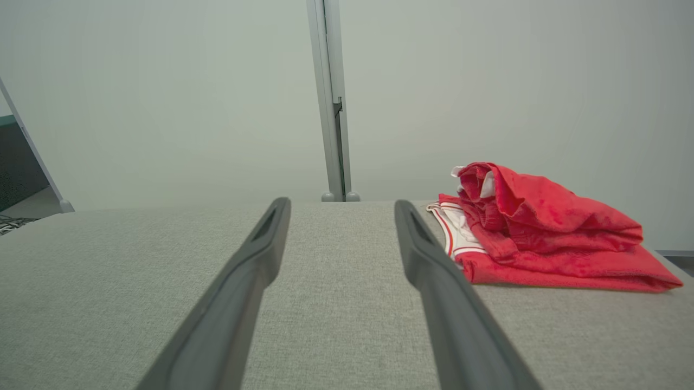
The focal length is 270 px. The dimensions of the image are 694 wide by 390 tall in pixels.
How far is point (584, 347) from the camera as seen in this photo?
19.6 cm

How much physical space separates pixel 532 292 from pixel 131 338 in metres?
0.371

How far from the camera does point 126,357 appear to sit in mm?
213

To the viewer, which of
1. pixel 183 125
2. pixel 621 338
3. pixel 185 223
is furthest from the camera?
pixel 183 125

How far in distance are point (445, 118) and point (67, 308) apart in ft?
2.377

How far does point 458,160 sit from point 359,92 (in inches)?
12.11

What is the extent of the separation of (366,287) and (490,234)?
15.0cm

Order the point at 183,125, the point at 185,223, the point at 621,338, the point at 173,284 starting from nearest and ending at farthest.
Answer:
1. the point at 621,338
2. the point at 173,284
3. the point at 185,223
4. the point at 183,125

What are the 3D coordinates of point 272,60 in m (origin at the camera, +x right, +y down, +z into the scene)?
(-0.171, -0.315, 0.630)

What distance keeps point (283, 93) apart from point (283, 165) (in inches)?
7.64

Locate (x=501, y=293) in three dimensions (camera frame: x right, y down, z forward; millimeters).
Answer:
(150, 96, 248)

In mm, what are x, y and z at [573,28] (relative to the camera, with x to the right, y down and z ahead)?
(477, -341, 525)

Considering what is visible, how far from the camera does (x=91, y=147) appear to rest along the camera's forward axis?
805mm

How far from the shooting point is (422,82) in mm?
612

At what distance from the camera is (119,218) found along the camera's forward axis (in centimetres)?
47.7

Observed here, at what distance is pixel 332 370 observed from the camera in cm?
19.5

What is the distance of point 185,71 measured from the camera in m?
0.664

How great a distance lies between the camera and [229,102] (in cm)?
68.7

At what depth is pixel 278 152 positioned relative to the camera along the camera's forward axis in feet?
2.406

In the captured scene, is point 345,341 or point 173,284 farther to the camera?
point 173,284

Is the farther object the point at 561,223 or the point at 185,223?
the point at 185,223

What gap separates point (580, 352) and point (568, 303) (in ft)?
0.170

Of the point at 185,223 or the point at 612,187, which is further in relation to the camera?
the point at 612,187
